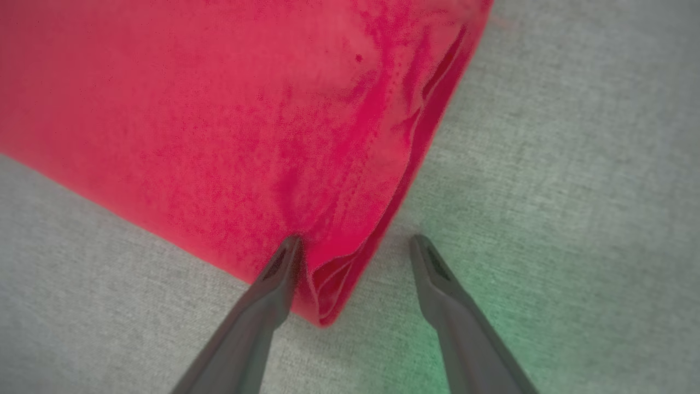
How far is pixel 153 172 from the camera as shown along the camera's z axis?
0.332 feet

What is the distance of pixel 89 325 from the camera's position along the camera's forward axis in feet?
0.374

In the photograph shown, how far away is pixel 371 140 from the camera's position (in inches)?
3.44

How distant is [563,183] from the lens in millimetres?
89

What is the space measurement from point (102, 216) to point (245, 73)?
3.34 inches

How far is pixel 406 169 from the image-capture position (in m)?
0.091

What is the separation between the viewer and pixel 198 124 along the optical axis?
0.098m

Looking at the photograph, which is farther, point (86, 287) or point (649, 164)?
point (86, 287)

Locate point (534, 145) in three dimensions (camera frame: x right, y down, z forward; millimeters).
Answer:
(62, -17, 90)

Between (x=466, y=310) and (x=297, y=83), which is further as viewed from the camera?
(x=297, y=83)

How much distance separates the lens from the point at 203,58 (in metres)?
0.096

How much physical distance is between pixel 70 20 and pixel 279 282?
13.5 cm

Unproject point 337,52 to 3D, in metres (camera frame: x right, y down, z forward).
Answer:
(-0.004, -0.048, 0.090)

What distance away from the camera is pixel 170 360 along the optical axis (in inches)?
4.30

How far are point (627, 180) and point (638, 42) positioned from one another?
0.049 metres

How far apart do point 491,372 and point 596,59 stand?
4.19 inches

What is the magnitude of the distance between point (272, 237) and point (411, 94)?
68 mm

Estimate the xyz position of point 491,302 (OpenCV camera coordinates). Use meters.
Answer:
(0.049, 0.037, 0.092)

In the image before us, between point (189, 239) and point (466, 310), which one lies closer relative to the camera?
point (466, 310)

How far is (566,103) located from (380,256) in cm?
8.2

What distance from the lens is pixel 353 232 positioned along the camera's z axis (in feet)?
0.291
